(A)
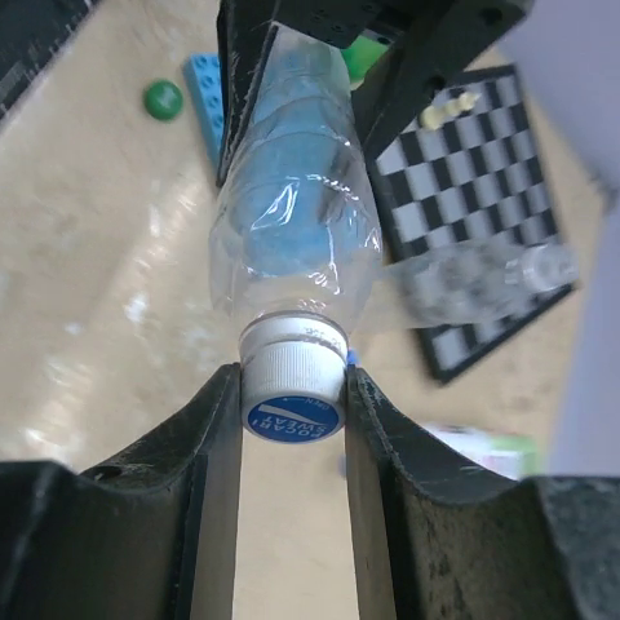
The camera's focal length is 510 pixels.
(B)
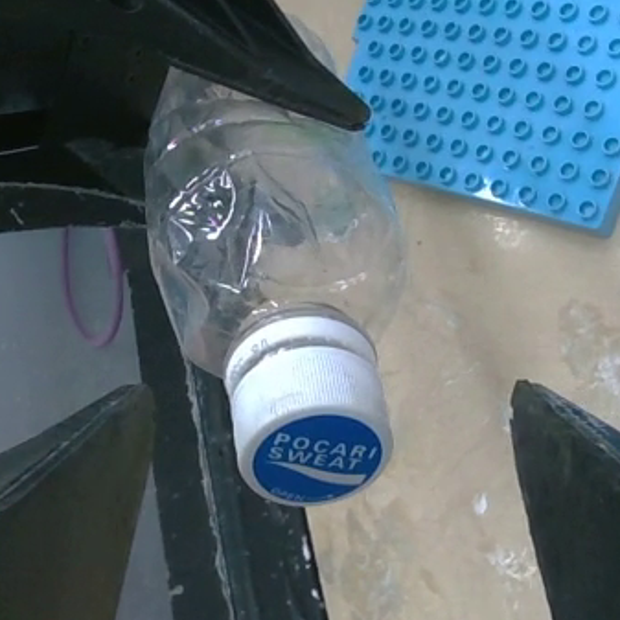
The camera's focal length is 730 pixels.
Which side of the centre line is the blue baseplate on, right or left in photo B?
right
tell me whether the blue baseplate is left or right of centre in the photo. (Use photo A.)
left
